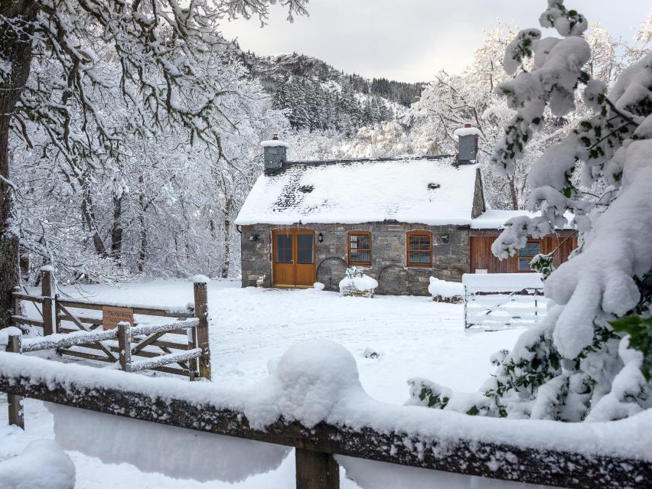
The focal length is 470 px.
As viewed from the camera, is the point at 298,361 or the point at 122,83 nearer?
the point at 298,361

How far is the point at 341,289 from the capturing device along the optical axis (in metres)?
16.4

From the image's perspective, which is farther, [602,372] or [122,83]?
[122,83]

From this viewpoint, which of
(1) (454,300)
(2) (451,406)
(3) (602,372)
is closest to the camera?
(3) (602,372)

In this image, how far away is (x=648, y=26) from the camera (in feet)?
65.5

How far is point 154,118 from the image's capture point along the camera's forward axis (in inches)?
313

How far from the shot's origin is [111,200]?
19.8 meters

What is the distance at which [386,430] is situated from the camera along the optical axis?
52.6 inches

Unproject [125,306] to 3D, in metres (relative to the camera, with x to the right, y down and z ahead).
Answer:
(-3.33, 1.03, 7.68)

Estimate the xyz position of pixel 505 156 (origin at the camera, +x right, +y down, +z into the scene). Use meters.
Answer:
(0.97, -0.47, 2.57)

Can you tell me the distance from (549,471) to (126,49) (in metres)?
8.02

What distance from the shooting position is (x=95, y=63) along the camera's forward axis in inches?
305

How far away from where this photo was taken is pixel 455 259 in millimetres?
16079

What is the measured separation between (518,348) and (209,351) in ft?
20.8

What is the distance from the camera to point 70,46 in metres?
7.07

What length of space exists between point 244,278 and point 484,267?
8889mm

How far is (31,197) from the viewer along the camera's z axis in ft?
35.2

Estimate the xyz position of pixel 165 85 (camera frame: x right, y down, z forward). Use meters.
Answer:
(-3.15, -3.13, 9.14)

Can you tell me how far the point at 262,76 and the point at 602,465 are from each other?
48834 millimetres

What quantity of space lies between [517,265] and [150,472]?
16046 millimetres

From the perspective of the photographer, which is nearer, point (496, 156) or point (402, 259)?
point (496, 156)

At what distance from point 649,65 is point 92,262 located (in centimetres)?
1069

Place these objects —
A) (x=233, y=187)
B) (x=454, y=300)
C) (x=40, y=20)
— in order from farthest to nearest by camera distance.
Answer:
(x=233, y=187)
(x=454, y=300)
(x=40, y=20)
